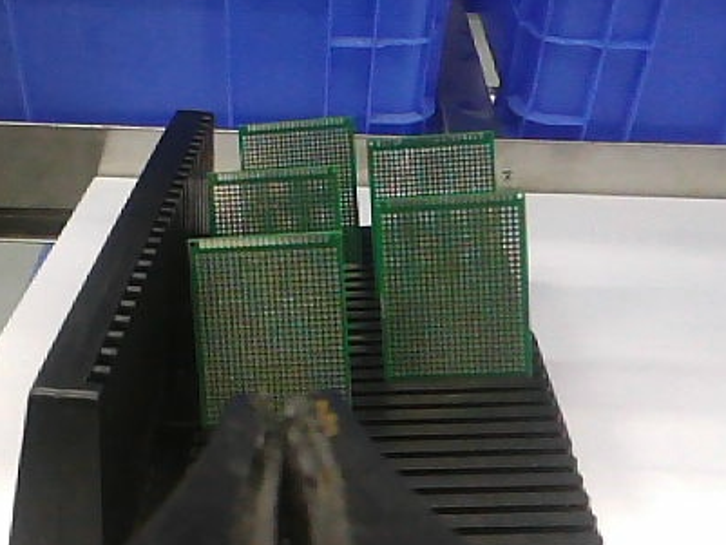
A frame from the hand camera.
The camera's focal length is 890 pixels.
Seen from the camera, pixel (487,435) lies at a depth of 33.4 cm.
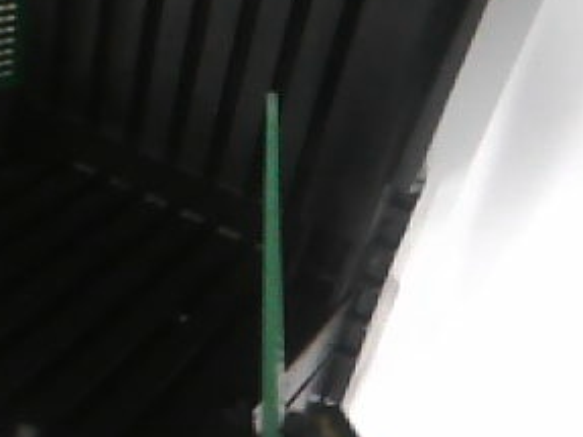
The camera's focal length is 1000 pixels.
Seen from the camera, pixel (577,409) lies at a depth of 22.1 cm.
